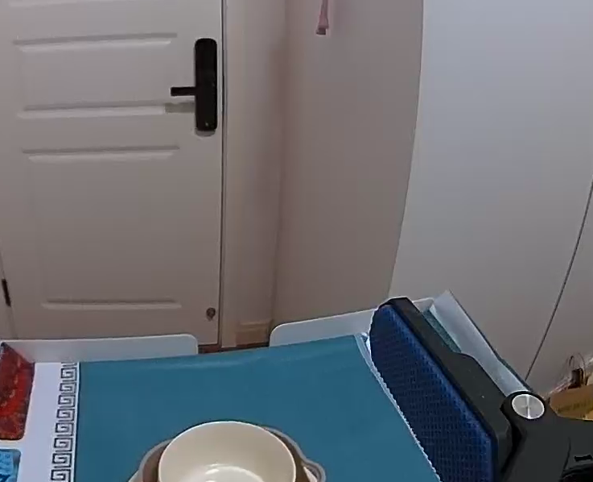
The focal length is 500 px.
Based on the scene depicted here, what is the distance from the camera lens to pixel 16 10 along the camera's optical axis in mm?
1148

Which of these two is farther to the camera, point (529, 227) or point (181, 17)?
point (181, 17)

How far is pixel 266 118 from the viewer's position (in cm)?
150.6

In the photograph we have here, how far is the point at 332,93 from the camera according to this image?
108.7 cm

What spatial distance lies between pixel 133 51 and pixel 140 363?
1012 mm

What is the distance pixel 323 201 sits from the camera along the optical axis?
1207 millimetres

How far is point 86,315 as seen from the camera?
164.5 centimetres

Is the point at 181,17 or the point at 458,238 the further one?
the point at 181,17

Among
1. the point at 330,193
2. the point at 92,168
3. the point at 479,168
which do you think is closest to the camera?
the point at 479,168

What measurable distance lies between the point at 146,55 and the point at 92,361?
100.6 cm

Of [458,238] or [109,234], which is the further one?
[109,234]

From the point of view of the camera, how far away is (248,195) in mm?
1596

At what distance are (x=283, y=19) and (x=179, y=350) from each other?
109.1 centimetres

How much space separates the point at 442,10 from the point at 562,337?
86.7cm

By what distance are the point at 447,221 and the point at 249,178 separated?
2.801ft

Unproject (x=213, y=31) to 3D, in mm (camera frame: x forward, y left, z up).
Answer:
(1343, 226, 618)

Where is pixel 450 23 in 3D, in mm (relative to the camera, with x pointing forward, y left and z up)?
(694, -262, 322)

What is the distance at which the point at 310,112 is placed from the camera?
1.253m

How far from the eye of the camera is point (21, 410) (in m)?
0.526

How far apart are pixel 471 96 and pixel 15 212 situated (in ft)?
4.554

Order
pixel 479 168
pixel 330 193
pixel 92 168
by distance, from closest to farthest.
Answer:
pixel 479 168
pixel 330 193
pixel 92 168

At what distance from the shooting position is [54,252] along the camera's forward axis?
150.9cm

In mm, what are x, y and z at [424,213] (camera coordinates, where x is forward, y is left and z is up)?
(831, -224, 42)
